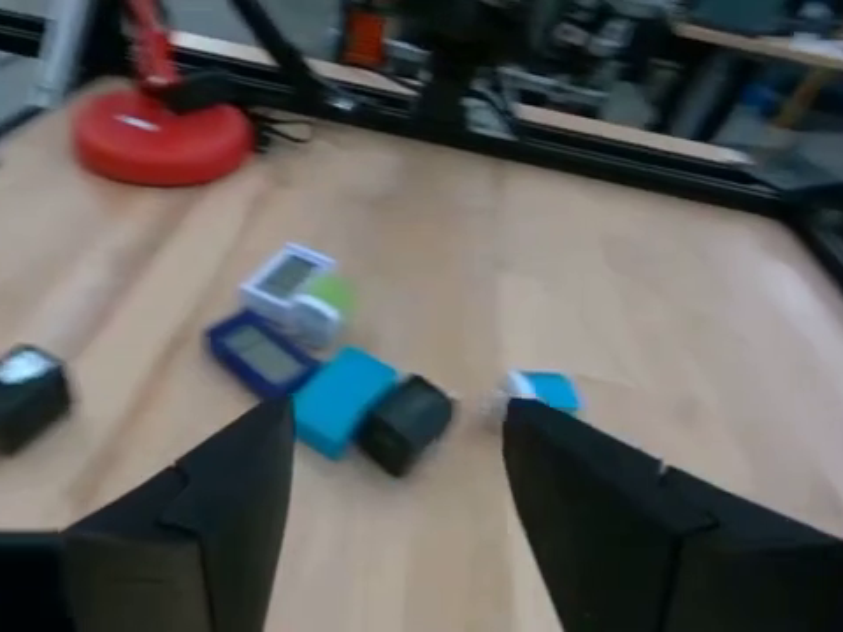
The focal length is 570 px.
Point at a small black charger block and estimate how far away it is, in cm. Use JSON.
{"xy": [411, 413], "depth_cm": 27.1}
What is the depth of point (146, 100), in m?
0.479
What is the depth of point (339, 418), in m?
0.280
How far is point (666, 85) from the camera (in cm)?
237.2
